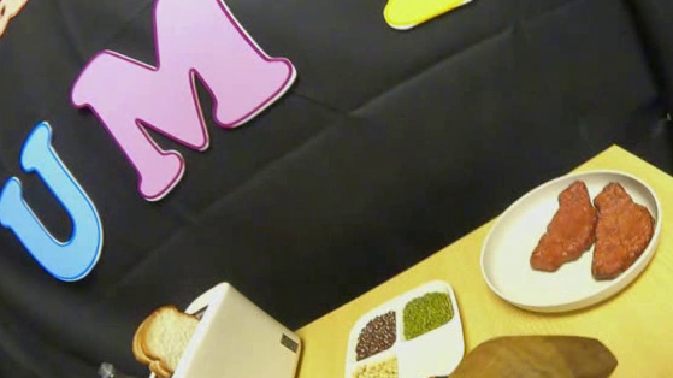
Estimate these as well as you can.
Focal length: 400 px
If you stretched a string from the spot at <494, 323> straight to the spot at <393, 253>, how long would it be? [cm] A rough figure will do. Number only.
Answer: 34
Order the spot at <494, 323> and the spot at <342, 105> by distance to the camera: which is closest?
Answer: spot at <494, 323>
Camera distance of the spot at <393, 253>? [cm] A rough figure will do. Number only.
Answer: 67
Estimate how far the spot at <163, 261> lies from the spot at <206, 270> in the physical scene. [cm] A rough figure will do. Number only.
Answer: 9
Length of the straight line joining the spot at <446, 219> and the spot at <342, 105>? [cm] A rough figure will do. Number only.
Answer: 28
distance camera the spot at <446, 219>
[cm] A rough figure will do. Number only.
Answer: 65
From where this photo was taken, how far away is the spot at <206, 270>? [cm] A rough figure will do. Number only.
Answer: 69
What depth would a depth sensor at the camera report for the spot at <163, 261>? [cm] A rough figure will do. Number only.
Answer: 69
